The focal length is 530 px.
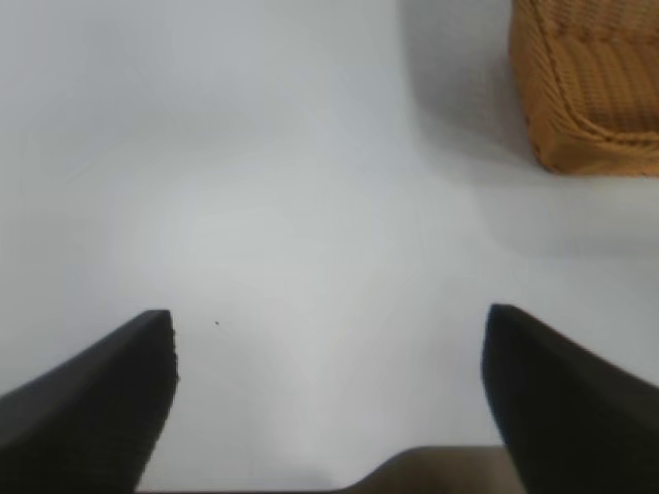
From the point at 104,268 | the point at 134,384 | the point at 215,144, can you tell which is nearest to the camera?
the point at 134,384

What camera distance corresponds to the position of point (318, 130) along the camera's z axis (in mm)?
408

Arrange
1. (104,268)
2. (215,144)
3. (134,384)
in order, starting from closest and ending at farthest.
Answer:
(134,384)
(104,268)
(215,144)

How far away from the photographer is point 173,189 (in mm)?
376

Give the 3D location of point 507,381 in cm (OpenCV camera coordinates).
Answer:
(3.6, 3.1, 11.2)

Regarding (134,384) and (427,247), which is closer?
(134,384)

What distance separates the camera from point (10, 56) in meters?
0.406

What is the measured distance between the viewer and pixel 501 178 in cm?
40.7

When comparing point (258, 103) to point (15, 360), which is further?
point (258, 103)

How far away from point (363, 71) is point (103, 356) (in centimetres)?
37.9

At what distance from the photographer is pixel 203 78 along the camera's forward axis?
416 mm

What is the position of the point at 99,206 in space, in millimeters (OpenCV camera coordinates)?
(-161, -18, 365)

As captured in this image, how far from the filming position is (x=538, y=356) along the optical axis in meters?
0.097

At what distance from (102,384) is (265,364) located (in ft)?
0.822

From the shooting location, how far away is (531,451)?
4.02 inches

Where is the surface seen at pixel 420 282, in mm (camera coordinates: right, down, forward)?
(58, 34, 365)

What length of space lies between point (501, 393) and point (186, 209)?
295 mm

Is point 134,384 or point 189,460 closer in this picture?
point 134,384

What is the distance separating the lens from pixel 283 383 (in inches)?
12.95

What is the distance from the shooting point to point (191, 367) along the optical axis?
12.88 inches

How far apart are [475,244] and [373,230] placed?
0.074m

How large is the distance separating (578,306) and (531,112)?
0.140 meters

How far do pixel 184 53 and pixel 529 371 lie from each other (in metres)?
0.397
